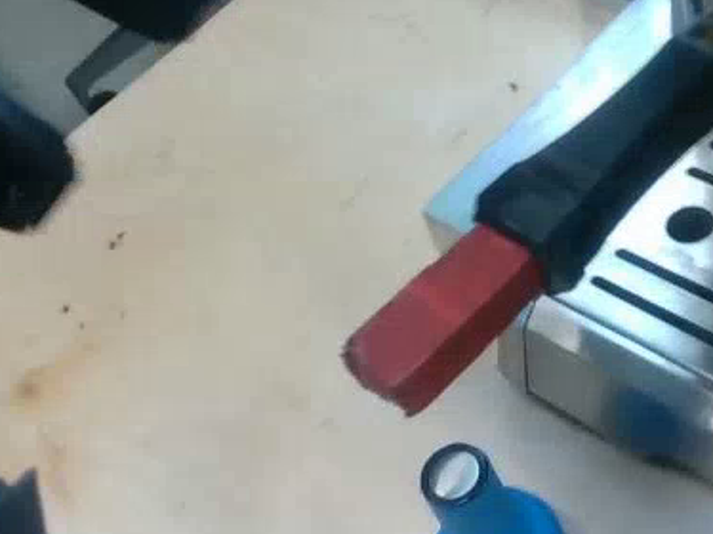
What's the distance from my viewpoint to the handle @ x=582, y=176?
(A) 23.8 in
(B) 11.2 in
B
does the pale wooden table @ x=201, y=262 sit further than 16 in away from the lens
(A) No
(B) Yes
B
What's the distance to the spot at x=309, y=346 from the camera position?
(A) 35.3 in
(B) 21.3 in
(C) 97.1 in
(D) 58.6 in
B
What is the direct line distance between the pale wooden table @ x=201, y=262 and the handle @ x=582, y=176?
(A) 7.0 in
(B) 26.5 in
(C) 13.6 in
(D) 3.6 in
C
Which is farther out, the spot at x=599, y=315 or the spot at x=199, y=519?
(A) the spot at x=599, y=315
(B) the spot at x=199, y=519
B
Measure the straight-line distance from the spot at x=599, y=315 to the spot at x=244, y=508.
(A) 3.3 in
(B) 1.6 in
(C) 6.9 in
(D) 14.4 in
C
